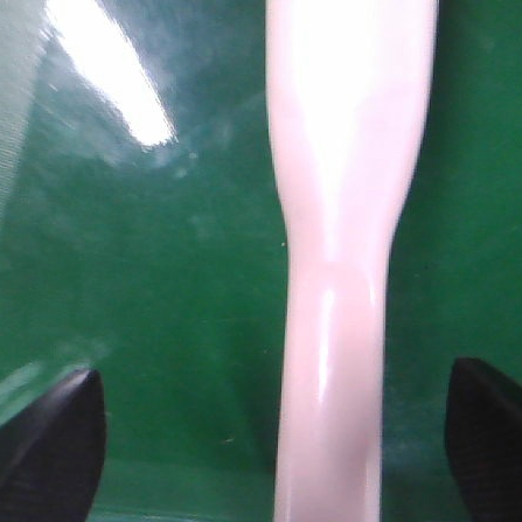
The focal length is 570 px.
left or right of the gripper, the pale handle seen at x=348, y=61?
right

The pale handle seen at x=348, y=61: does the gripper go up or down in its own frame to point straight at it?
up

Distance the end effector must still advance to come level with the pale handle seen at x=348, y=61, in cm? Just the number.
4.7

